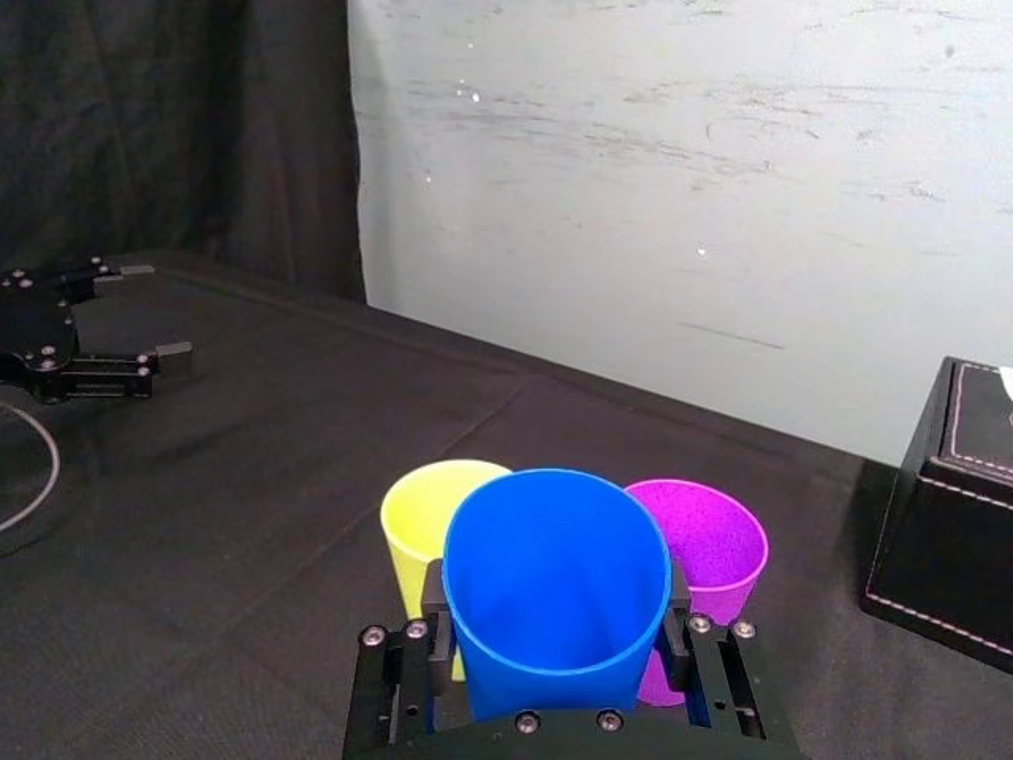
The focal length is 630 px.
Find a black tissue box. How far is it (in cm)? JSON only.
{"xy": [940, 577], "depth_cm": 28.3}
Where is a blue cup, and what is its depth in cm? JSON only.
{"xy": [557, 569], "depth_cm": 18.5}
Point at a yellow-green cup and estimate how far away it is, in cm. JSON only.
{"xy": [420, 505], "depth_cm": 27.3}
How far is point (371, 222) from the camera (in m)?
0.968
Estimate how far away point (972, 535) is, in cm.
26.7
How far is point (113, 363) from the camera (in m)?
0.333
